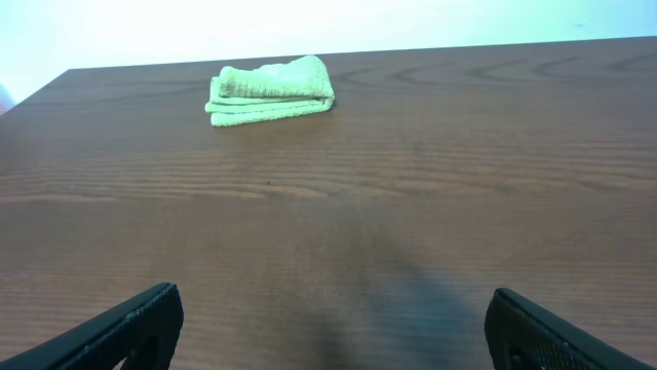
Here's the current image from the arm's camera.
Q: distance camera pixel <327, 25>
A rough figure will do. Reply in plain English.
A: Pixel <327, 25> lies at roughly 0.58 m from the camera.
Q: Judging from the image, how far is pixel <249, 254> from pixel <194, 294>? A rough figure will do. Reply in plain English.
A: A string stretched from pixel <249, 254> to pixel <194, 294> would measure 0.05 m.
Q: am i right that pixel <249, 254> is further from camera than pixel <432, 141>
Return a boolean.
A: false
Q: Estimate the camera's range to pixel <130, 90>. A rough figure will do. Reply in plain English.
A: As far as I can tell, pixel <130, 90> is 0.54 m from the camera.
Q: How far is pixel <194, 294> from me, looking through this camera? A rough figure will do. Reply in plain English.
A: In this image, the depth of pixel <194, 294> is roughly 0.26 m.
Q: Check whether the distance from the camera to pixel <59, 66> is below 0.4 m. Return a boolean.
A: false
